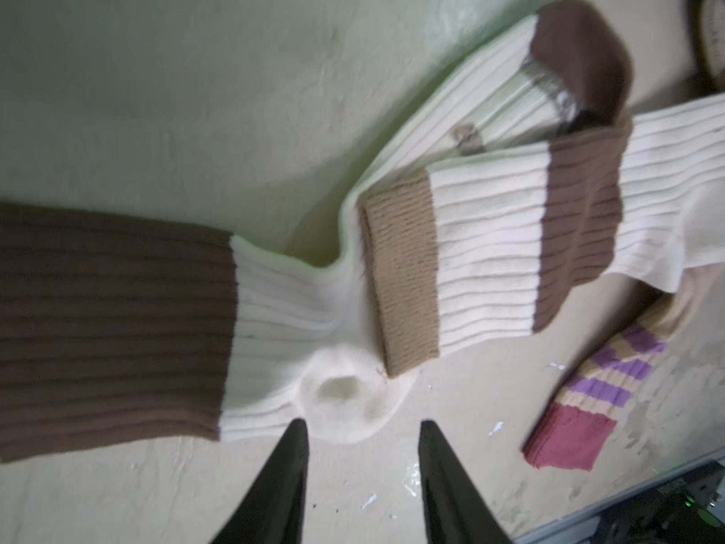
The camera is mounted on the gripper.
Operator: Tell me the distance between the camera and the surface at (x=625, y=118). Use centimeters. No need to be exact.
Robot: I'd estimate 12 cm.
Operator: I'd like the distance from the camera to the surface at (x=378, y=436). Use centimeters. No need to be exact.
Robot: The surface at (x=378, y=436) sits about 15 cm away.
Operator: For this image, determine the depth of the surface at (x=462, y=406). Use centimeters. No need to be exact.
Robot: Close to 16 cm.
